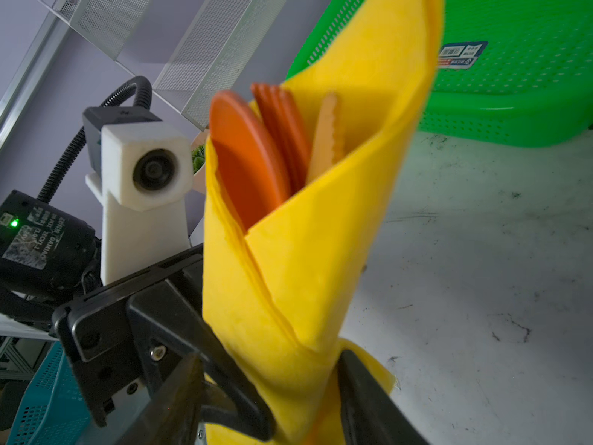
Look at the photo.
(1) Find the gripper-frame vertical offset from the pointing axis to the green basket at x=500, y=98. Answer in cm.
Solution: 7.9 cm up
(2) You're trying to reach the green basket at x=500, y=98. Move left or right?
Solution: right
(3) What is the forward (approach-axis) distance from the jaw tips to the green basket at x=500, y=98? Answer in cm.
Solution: 12.6 cm
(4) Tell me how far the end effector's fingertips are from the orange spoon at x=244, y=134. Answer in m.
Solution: 0.077 m
